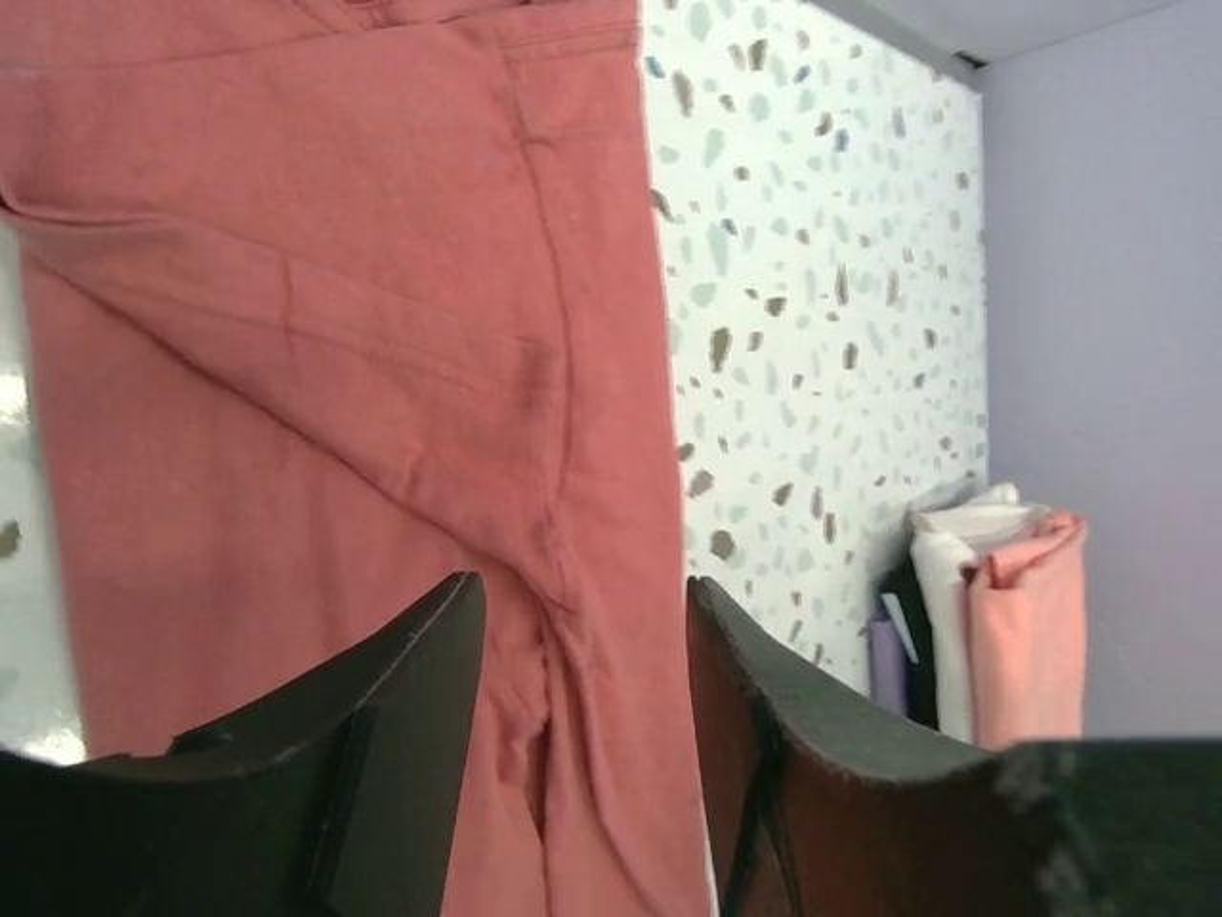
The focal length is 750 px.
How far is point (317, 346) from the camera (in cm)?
23.3
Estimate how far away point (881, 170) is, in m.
0.51
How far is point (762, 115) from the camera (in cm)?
40.4
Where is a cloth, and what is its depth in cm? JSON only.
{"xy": [340, 256], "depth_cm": 23.8}
